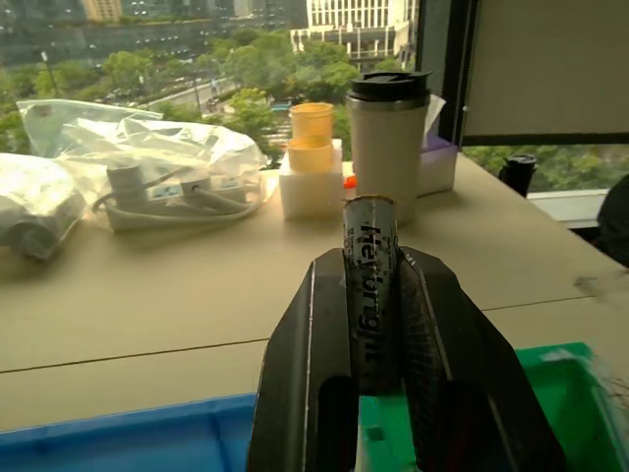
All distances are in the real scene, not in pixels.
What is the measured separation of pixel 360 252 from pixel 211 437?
6.05 inches

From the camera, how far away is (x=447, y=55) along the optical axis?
0.785 meters

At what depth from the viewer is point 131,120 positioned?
20.41 inches

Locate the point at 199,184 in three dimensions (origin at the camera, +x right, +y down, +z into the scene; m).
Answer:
(-0.133, -0.062, 0.468)

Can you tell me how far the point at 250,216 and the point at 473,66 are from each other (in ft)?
2.107

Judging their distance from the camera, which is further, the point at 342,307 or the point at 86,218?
the point at 86,218

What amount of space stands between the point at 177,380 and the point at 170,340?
0.044 meters

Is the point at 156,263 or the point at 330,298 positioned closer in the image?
the point at 330,298

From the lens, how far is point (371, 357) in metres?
0.075

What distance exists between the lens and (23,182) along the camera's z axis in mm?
443

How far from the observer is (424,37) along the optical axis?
2.700 feet

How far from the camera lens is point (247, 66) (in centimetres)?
91.1

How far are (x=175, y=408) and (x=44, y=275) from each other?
1.027 ft

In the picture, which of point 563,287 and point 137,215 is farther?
point 137,215

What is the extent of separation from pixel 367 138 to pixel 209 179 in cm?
19.3

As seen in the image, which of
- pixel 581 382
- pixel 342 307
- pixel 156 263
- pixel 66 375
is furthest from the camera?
pixel 156 263

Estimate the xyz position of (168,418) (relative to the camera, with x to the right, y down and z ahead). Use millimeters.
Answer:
(-68, 88, 185)

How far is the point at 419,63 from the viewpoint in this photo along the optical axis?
0.860m

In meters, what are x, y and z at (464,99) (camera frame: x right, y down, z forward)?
(0.339, -0.297, 0.843)

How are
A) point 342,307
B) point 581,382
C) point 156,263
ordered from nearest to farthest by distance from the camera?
point 342,307
point 581,382
point 156,263

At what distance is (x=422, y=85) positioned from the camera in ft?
1.304

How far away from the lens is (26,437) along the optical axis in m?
0.183

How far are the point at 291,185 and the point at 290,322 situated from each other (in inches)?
15.54
